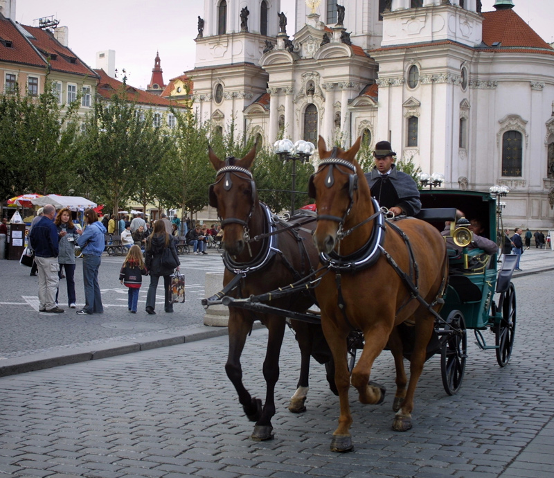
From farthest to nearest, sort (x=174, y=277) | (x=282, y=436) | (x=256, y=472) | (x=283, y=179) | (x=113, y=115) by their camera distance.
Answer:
1. (x=283, y=179)
2. (x=113, y=115)
3. (x=174, y=277)
4. (x=282, y=436)
5. (x=256, y=472)

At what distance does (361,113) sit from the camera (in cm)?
6141

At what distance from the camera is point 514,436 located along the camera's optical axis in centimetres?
604

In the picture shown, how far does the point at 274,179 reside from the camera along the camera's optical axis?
180 feet

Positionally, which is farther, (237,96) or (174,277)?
(237,96)

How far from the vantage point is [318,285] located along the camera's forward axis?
5879 mm

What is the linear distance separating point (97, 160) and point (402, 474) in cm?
3833

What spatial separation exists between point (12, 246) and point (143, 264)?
1668 cm

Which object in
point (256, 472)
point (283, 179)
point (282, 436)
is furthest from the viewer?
point (283, 179)

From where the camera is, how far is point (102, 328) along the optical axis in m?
11.8

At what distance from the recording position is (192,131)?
46.8 m

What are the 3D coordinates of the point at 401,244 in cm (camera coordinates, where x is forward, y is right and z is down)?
(618, 99, 5)

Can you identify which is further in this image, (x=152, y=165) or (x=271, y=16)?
(x=271, y=16)

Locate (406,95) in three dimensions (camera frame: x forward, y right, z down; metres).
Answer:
(58.22, 9.60, -10.68)

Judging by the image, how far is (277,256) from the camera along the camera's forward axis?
6.41 m

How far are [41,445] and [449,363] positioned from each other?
152 inches

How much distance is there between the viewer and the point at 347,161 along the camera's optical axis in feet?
17.7

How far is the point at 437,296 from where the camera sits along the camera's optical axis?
7156 mm

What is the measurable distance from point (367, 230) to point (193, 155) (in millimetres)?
41486

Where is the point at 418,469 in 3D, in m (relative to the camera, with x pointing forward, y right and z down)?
(5.16, 0.93, 1.52)

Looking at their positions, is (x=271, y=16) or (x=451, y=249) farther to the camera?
(x=271, y=16)

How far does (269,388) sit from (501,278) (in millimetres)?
4144

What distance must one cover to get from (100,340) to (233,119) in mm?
50609
